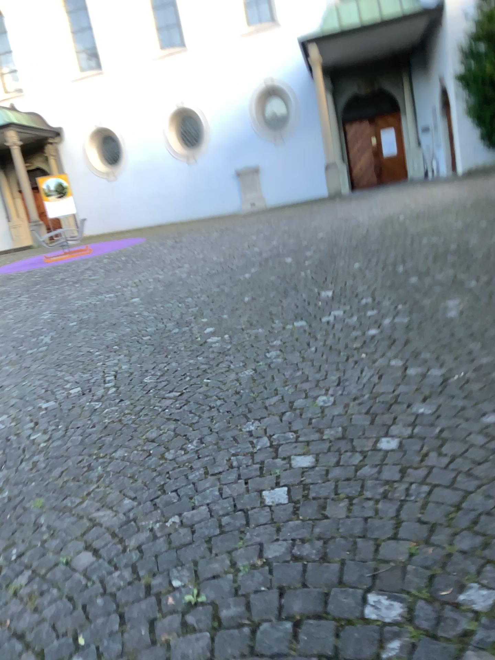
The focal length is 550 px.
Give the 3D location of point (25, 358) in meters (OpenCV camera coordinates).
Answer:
(-1.98, 0.32, 4.92)

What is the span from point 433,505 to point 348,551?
34 centimetres

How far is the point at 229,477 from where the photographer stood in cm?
234

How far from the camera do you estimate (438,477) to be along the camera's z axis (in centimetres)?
195

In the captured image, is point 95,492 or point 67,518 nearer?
point 67,518

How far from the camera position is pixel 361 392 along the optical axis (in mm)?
2773

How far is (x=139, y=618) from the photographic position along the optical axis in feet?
5.45

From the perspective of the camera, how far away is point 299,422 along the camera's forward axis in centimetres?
264

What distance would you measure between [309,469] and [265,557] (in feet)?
1.67

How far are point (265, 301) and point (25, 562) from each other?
3243mm

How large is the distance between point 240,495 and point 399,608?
33.2 inches

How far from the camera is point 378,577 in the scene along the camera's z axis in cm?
159

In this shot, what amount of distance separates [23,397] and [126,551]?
2320mm

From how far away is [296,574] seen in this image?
167 cm

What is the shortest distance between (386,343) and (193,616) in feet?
6.95

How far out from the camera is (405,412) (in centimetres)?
246

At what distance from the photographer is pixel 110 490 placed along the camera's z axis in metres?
2.48

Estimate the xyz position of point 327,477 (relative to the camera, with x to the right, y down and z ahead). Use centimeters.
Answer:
(32, 60, 213)

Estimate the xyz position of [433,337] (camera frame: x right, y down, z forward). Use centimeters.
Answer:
(109, 9, 321)
